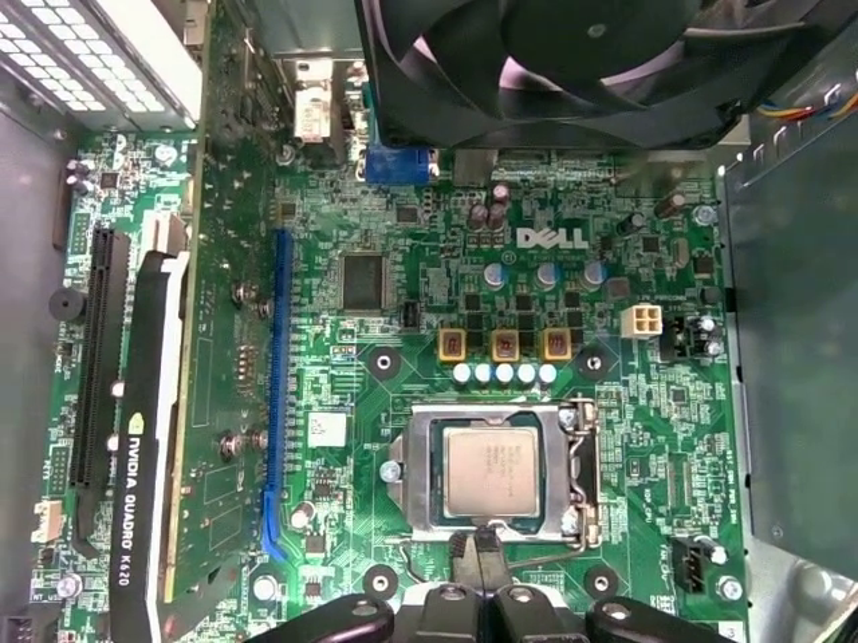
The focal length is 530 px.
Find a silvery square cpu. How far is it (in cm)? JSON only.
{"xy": [492, 473], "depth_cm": 17.8}
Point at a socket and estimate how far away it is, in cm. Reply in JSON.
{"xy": [579, 461], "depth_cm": 18.3}
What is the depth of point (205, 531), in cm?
12.7
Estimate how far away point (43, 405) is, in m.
0.184
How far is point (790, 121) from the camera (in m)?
0.169
